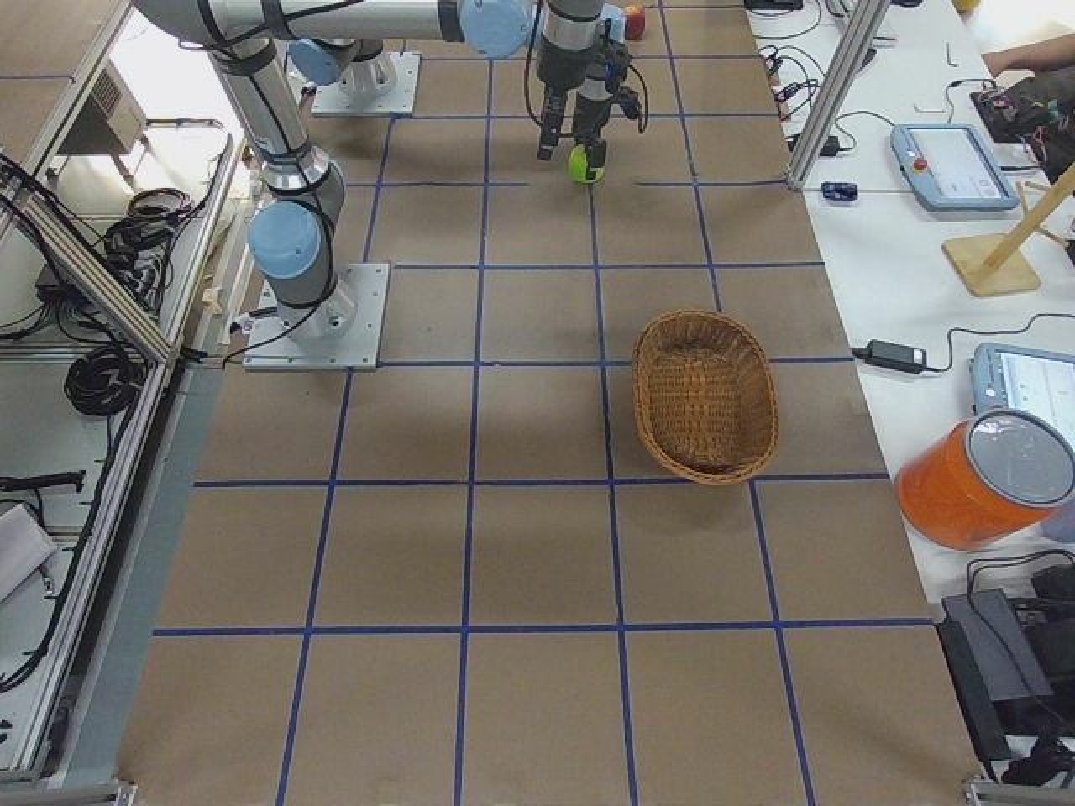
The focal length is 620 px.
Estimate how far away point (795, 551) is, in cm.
100.0
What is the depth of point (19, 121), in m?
1.497
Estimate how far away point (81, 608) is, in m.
1.605
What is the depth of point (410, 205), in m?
1.391
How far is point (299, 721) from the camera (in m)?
0.886
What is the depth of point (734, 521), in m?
1.026
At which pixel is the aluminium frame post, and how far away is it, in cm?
(860, 37), 110.2 cm
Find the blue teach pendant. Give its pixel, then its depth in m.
(944, 167), 1.524 m
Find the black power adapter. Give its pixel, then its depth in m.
(894, 356), 1.254 m
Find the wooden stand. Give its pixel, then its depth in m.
(991, 264), 1.367 m
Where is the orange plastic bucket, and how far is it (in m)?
(991, 476), 0.922 m
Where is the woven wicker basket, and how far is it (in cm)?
(706, 392), 112.9 cm
